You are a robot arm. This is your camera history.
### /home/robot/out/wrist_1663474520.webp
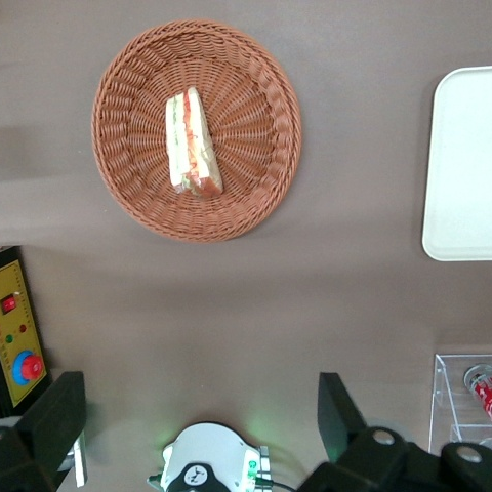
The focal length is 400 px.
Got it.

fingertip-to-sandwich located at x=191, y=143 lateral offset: 1.6 inches left
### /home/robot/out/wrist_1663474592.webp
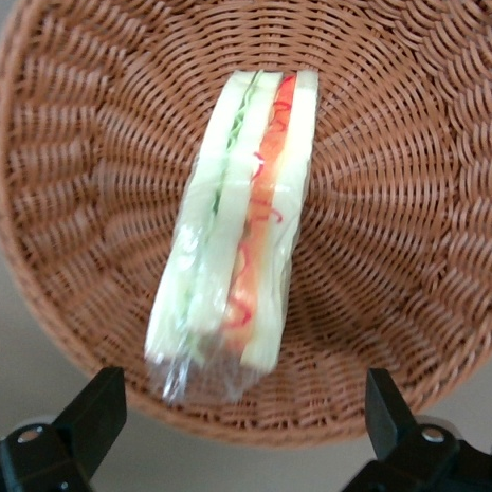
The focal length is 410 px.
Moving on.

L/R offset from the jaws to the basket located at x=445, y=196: 4.2 inches right
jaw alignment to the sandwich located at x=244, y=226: 0.1 inches left, 2.2 inches up
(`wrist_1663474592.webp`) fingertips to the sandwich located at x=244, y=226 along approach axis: 0.8 inches
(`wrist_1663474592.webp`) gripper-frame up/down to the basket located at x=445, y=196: 2.6 inches up
